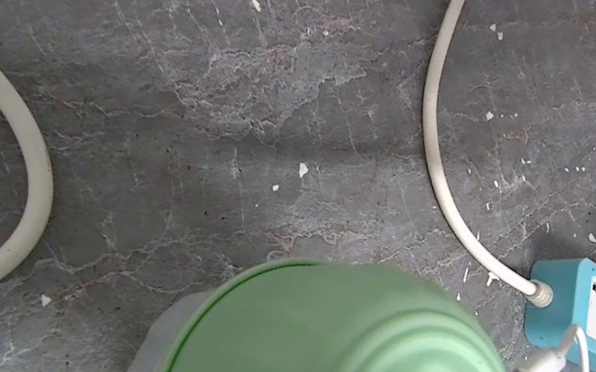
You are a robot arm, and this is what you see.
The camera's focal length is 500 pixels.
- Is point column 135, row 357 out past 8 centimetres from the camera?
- Yes.
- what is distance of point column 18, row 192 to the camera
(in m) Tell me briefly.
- Point column 18, row 192 lies at roughly 0.174 metres from the camera.
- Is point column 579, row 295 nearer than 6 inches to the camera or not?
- No.
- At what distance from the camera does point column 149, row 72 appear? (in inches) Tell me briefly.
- Along the camera's viewing axis, point column 149, row 72 is 8.0 inches out.
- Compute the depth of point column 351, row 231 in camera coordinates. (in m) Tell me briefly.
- In camera coordinates, point column 351, row 231 has a depth of 0.236 metres.
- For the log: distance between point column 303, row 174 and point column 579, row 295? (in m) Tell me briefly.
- Between point column 303, row 174 and point column 579, row 295, the distance is 0.173 metres.
